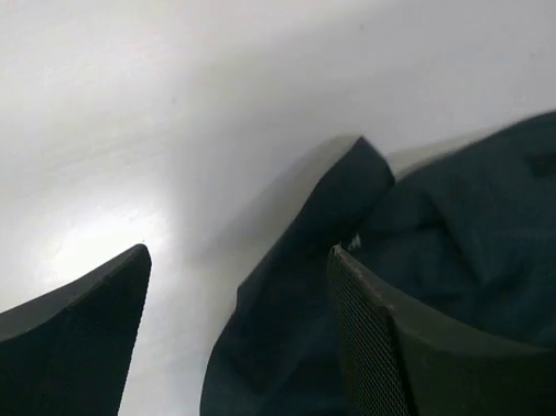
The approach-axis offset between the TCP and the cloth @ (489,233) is seven centimetres.
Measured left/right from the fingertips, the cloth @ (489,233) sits fifteen centimetres to the right.
